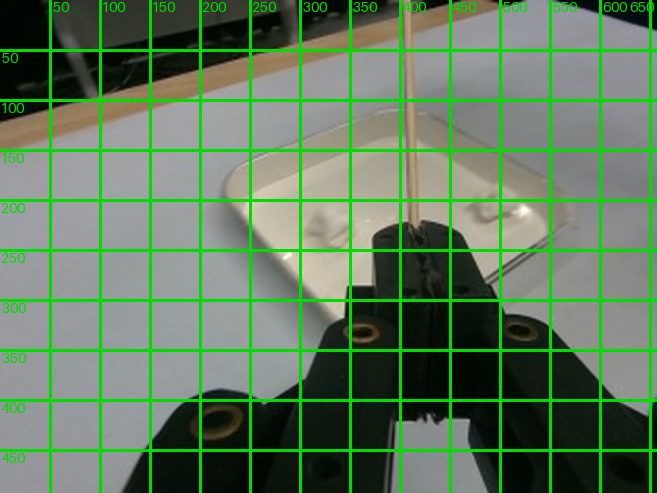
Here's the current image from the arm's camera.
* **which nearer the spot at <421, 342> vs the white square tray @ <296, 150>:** The spot at <421, 342>.
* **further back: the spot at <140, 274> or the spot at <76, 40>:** The spot at <76, 40>.
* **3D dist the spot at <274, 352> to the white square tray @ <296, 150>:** 14 cm.
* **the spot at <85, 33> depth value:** 145 cm.
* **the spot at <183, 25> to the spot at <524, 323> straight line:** 176 cm.
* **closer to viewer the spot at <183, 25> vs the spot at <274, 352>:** The spot at <274, 352>.
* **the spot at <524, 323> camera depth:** 7 cm.
